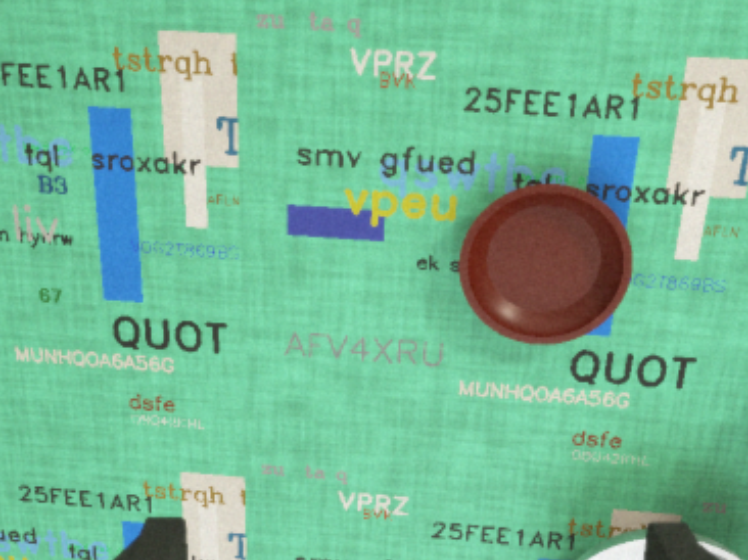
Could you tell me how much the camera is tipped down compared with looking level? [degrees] 68
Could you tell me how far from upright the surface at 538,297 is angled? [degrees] 90
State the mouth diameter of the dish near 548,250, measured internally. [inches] 2.0
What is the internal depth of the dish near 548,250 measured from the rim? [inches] 0.3
